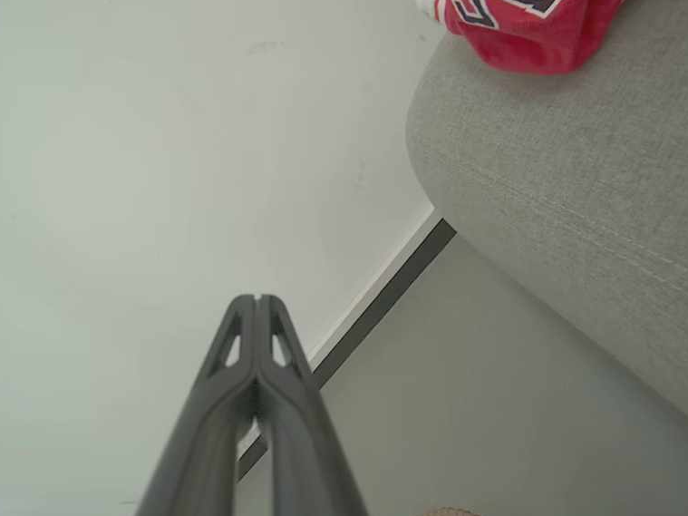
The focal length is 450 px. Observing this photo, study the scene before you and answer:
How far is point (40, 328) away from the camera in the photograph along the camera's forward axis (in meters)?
0.646

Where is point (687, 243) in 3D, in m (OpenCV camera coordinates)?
(0.141, -0.006, 0.207)

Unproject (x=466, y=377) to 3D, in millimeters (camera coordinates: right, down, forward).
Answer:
(163, 162, 650)

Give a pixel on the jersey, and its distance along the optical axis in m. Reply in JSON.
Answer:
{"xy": [527, 0], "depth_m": 0.202}

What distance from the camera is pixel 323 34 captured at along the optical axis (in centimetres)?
55.6

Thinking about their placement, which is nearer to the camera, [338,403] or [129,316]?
[129,316]

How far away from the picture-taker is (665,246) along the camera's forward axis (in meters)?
0.217

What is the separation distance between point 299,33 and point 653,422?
55.7 centimetres

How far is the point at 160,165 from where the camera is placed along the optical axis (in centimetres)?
57.8

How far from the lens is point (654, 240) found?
0.223 meters

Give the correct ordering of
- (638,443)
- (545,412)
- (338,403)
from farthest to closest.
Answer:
(338,403), (545,412), (638,443)

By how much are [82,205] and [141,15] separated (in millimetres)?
266

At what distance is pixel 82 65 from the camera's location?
0.494 meters

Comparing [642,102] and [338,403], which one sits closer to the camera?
[642,102]

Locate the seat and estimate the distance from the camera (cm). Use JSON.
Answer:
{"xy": [635, 189], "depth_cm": 22.9}

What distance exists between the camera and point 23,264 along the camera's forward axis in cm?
59.0

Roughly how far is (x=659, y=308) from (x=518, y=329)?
404mm

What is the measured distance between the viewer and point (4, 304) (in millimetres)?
611

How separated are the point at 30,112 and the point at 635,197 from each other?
0.618 m
